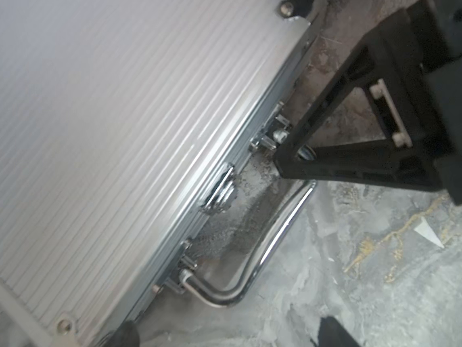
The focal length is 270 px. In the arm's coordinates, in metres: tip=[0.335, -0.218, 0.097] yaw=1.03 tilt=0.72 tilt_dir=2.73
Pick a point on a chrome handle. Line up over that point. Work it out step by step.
Chrome handle: pixel (218, 298)
Going straight down, the gripper lands at: (243, 293)
Gap right in the image ≈ -0.015 m
Gap up in the image ≈ -0.002 m
Image right, in the arm's axes = (cos(yaw), sin(yaw)) = (cos(1.03), sin(1.03)) = (0.515, 0.857)
Image up, in the arm's axes = (-sin(yaw), cos(yaw)) = (-0.857, 0.515)
Move = gap right × image right + gap up × image up = -0.015 × (0.515, 0.857) + (-0.002) × (-0.857, 0.515) = (-0.006, -0.014) m
Goal = tip + move = (0.335, -0.218) + (-0.006, -0.014) = (0.329, -0.232) m
Length of the move = √((-0.006)² + (-0.014)²) = 0.015 m
Lined up before moving (within 0.02 m)? 0.015 < 0.02, so yes
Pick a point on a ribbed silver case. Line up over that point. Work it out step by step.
Ribbed silver case: pixel (94, 67)
Going straight down, the gripper lands at: (243, 293)
Gap right in the image ≈ -0.080 m
Gap up in the image ≈ 0.120 m
Image right, in the arm's axes = (cos(yaw), sin(yaw)) = (cos(1.03), sin(1.03)) = (0.515, 0.857)
Image up, in the arm's axes = (-sin(yaw), cos(yaw)) = (-0.857, 0.515)
Move = gap right × image right + gap up × image up = -0.080 × (0.515, 0.857) + 0.120 × (-0.857, 0.515) = (-0.144, -0.007) m
Goal = tip + move = (0.335, -0.218) + (-0.144, -0.007) = (0.191, -0.225) m
Length of the move = √((-0.144)² + (-0.007)²) = 0.144 m
Lined up before moving (within 0.02 m)? 0.144 ≥ 0.02, so no
